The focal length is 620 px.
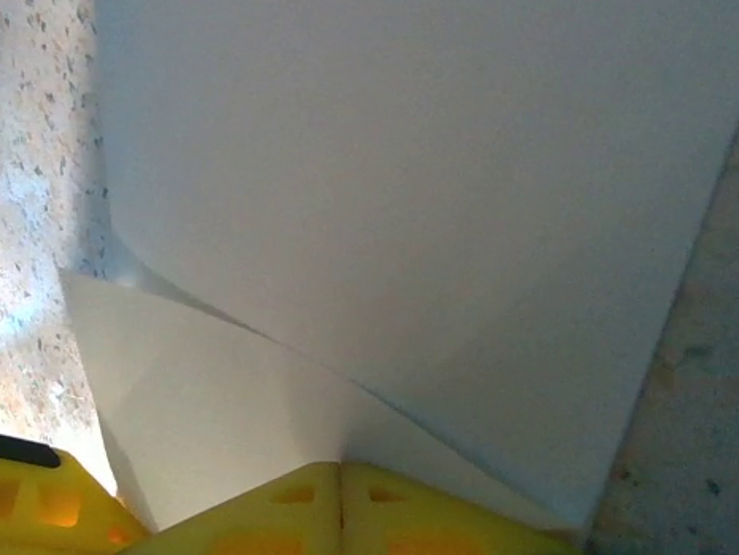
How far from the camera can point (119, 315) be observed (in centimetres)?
12.8

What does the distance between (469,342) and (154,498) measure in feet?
0.332

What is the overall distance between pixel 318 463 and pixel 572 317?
44 mm

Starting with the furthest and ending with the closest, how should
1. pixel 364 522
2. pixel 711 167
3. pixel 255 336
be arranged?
pixel 255 336
pixel 364 522
pixel 711 167

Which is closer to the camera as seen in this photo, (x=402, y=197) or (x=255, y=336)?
(x=402, y=197)

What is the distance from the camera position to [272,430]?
10.3 cm

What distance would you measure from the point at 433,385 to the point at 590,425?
0.064ft

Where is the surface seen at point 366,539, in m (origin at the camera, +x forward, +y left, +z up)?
(0.069, 0.000, -0.029)

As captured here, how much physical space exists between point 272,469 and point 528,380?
0.055 meters

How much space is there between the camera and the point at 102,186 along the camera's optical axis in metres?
0.119

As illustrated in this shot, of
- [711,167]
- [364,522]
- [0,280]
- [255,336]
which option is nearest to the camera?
[711,167]

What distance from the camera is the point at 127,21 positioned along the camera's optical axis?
9.8 cm

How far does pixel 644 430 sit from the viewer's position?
0.062m

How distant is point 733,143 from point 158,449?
121 mm

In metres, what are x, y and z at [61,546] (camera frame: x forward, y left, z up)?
(0.131, 0.066, -0.058)

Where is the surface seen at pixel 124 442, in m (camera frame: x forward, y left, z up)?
(0.144, 0.058, -0.039)

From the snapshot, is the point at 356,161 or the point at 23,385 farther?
the point at 23,385

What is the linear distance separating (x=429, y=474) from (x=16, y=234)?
0.128m

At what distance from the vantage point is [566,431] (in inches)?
2.68

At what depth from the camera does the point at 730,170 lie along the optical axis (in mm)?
52

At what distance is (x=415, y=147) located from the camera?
0.070m

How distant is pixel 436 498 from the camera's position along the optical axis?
7.9cm

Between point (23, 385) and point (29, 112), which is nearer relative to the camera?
point (29, 112)
